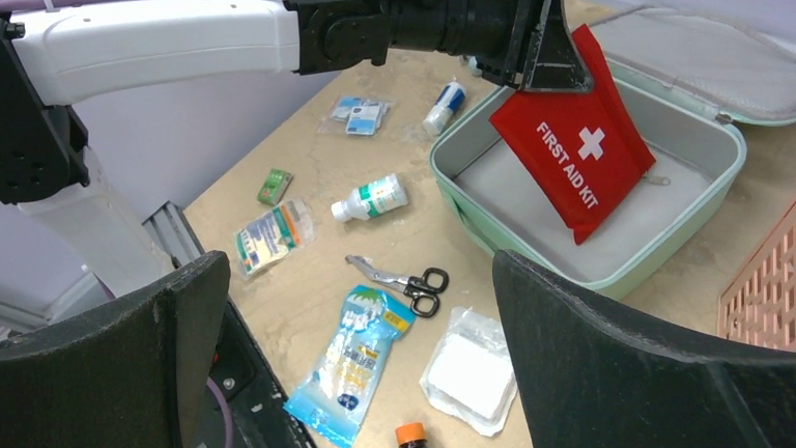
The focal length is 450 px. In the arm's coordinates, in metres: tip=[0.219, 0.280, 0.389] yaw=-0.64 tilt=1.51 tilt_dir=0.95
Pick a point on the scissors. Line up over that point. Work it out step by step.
Scissors: pixel (409, 284)
Where the gripper would land: (505, 432)
Gap right in the image ≈ -0.085 m
Gap up in the image ≈ 0.169 m
Image right, in the arm's axes = (cos(yaw), sin(yaw)) = (cos(-0.64), sin(-0.64)) = (0.802, -0.597)
Image up, in the arm's axes = (-sin(yaw), cos(yaw)) = (0.597, 0.802)
Move = gap right * image right + gap up * image up = -0.085 * (0.802, -0.597) + 0.169 * (0.597, 0.802) = (0.033, 0.186) m
New position = tip + move = (0.219, 0.280) + (0.033, 0.186) = (0.252, 0.466) m
Distance to move = sqrt(0.033^2 + 0.186^2) = 0.189 m
Already lined up (within 0.02 m)? 0.189 >= 0.02, so no
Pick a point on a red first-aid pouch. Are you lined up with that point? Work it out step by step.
Red first-aid pouch: pixel (568, 132)
Where the gripper would land: (505, 432)
Gap right in the image ≈ 0.120 m
Gap up in the image ≈ 0.243 m
Image right, in the arm's axes = (cos(yaw), sin(yaw)) = (cos(-0.64), sin(-0.64)) = (0.802, -0.597)
Image up, in the arm's axes = (-sin(yaw), cos(yaw)) = (0.597, 0.802)
Move = gap right * image right + gap up * image up = 0.120 * (0.802, -0.597) + 0.243 * (0.597, 0.802) = (0.241, 0.123) m
New position = tip + move = (0.219, 0.280) + (0.241, 0.123) = (0.460, 0.403) m
Distance to move = sqrt(0.241^2 + 0.123^2) = 0.271 m
Lined up (within 0.02 m)? 0.271 >= 0.02, so no
